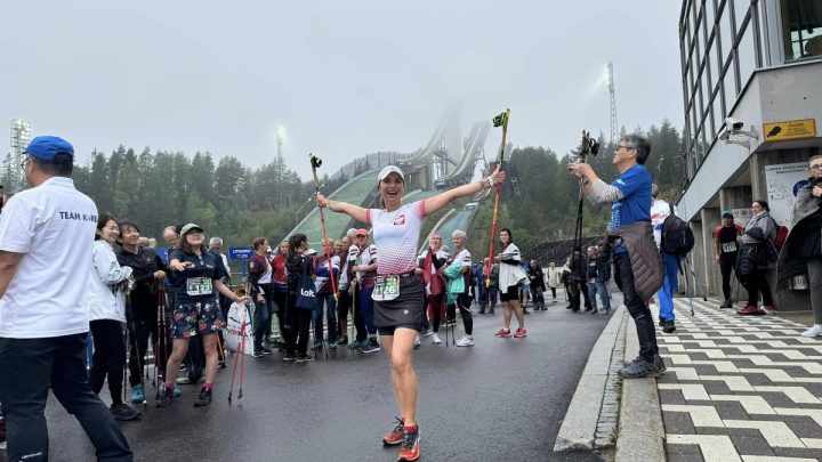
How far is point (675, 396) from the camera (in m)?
4.129
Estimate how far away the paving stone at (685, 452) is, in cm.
305.2
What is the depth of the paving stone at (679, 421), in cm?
349.8
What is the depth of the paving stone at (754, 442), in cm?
306.8
